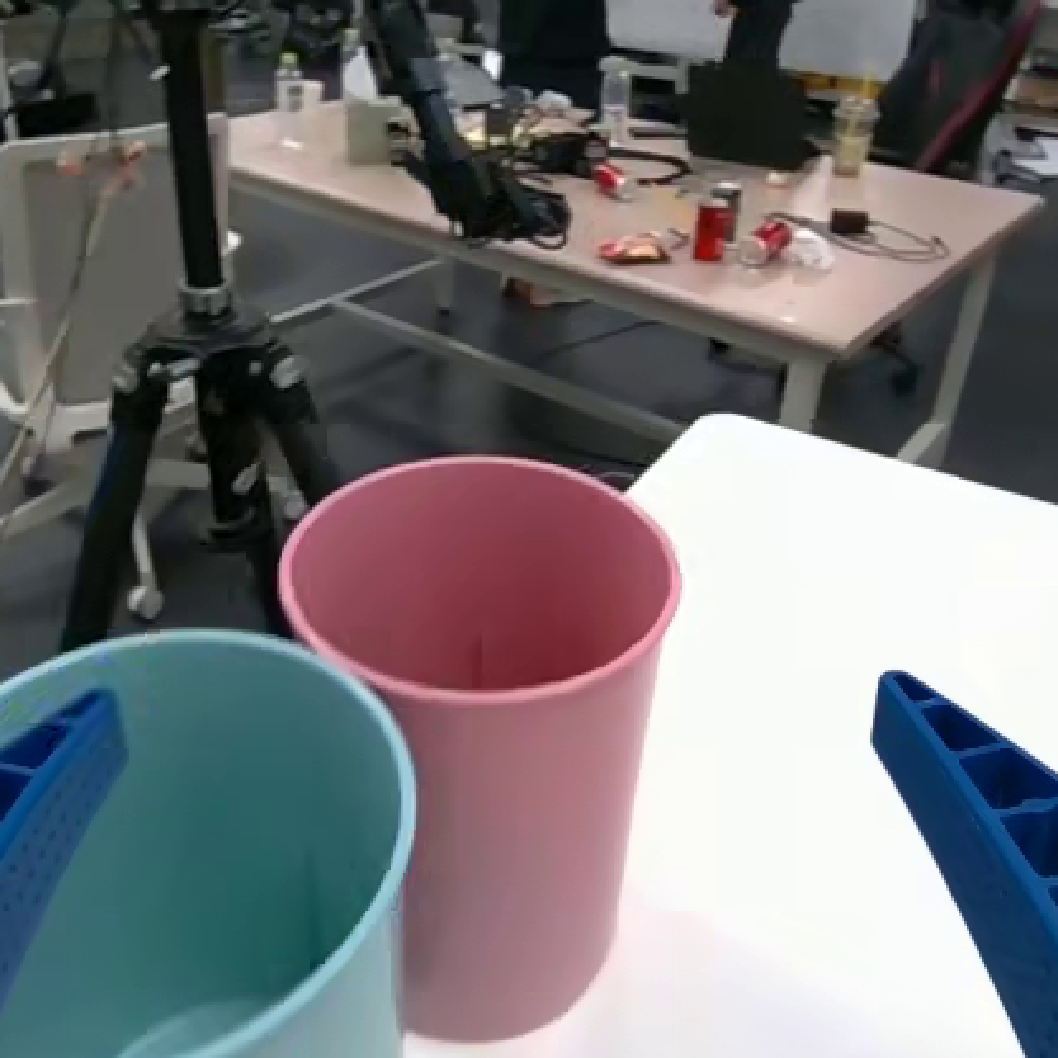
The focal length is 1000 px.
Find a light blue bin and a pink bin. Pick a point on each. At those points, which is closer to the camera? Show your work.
Light blue bin: pixel (186, 985), depth ≈ 42.5 cm
Pink bin: pixel (485, 731), depth ≈ 35.0 cm
Depths: 35.0 < 42.5
Closer: pink bin
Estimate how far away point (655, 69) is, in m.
6.06
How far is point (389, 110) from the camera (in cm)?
217.4
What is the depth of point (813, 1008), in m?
0.47
